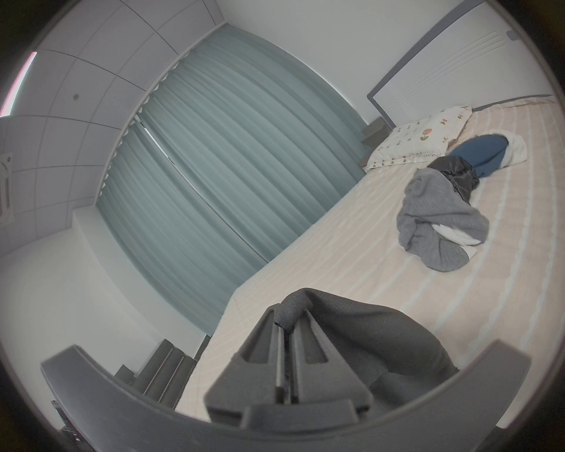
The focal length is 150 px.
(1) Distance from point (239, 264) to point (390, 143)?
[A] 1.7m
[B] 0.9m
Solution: A
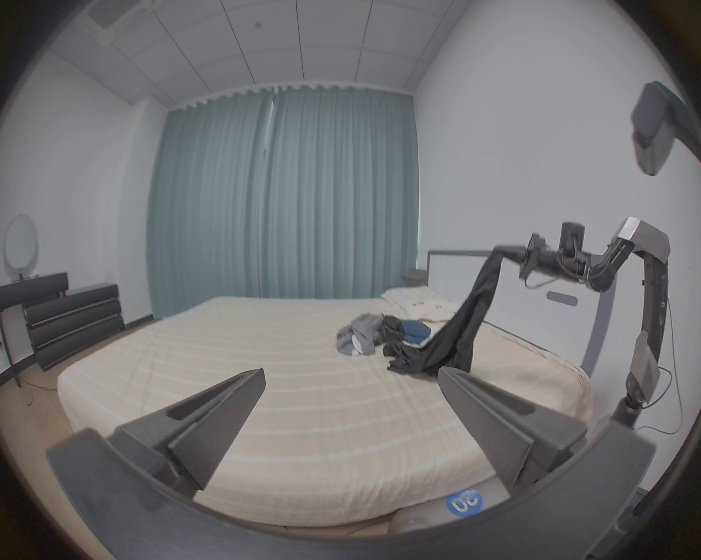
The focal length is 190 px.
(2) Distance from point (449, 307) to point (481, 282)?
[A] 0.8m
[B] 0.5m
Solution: A
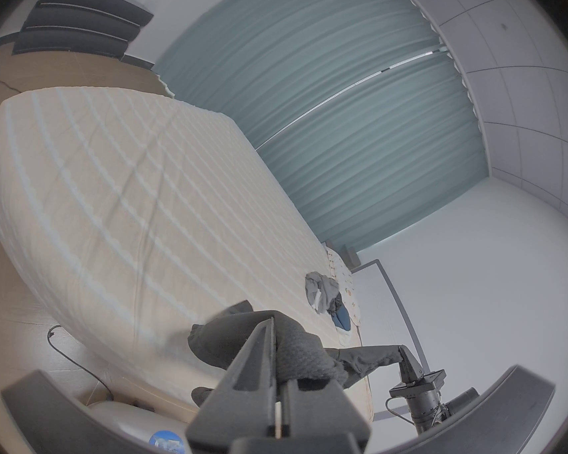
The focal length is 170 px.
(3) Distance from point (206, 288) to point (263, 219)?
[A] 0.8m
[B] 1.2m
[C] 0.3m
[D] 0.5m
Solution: D
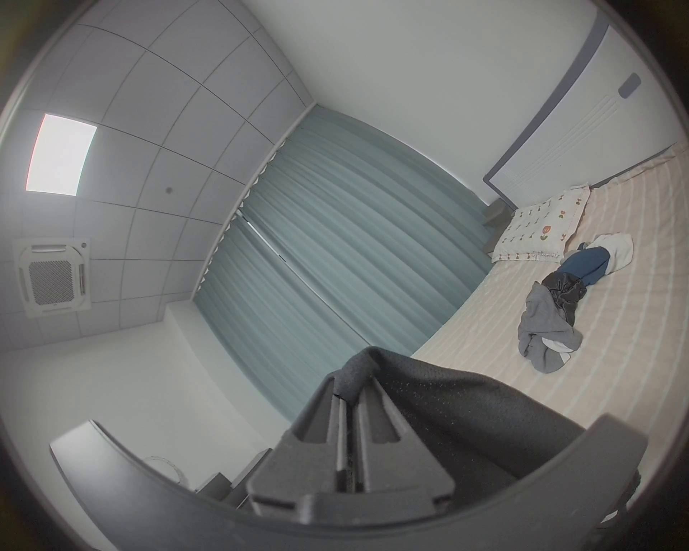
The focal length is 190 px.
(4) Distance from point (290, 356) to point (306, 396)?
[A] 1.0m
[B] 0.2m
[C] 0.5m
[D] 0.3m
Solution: C
